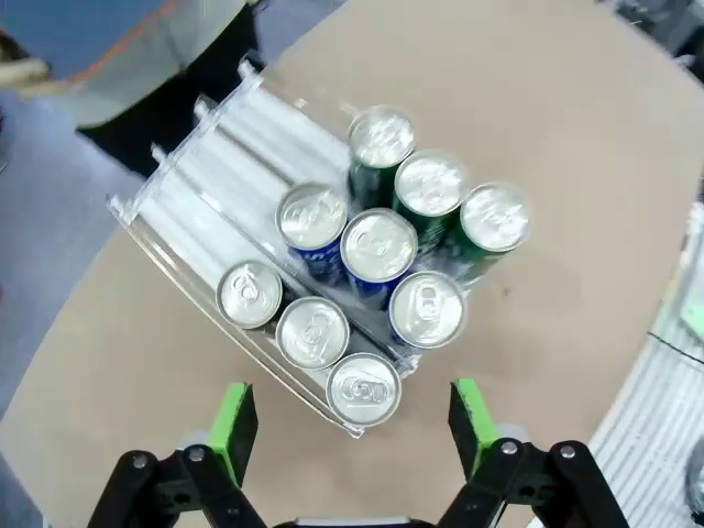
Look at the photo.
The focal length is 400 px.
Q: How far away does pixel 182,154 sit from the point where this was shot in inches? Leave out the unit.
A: 17.5
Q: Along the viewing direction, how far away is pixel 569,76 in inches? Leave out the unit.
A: 18.1
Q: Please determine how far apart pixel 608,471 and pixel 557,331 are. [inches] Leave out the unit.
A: 12.1
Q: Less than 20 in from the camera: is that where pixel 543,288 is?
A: yes
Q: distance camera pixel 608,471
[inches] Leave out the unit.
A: 18.2
